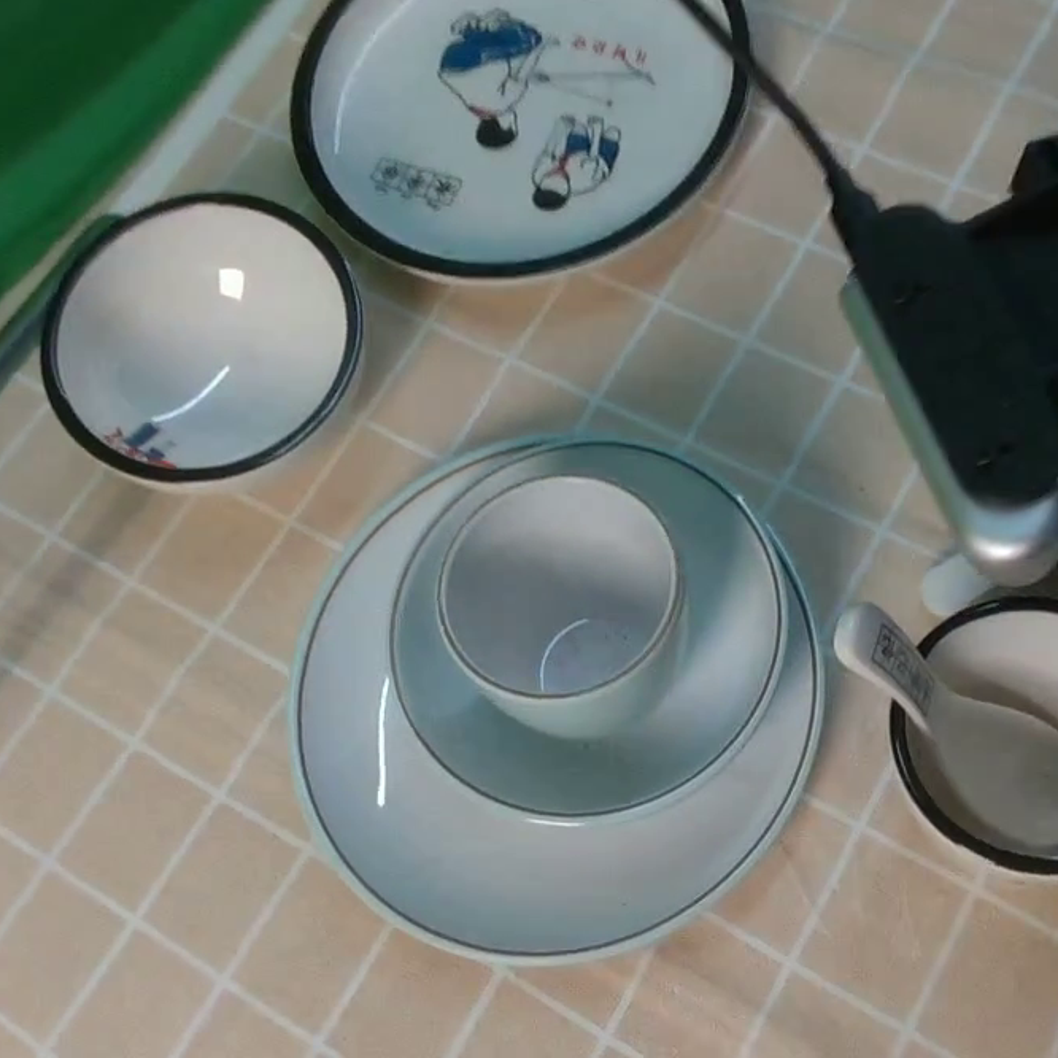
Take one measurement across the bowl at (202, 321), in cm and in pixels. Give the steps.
Physical size ~ 11.3 cm
Edges: (90, 453), (315, 227)
Size in the image = sqrt((315 - 90)**2 + (453 - 227)**2) = 319 px
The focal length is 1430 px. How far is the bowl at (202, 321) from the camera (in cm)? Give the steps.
Distance from the camera = focal length * physical size / size in the image = 1430 * 11.3 / 319 = 50.7 cm
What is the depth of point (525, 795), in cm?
43.9
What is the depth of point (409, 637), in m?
0.452
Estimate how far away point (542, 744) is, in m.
0.447
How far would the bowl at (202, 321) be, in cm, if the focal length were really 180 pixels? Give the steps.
Distance from the camera = focal length * physical size / size in the image = 180 * 11.3 / 319 = 6.4 cm
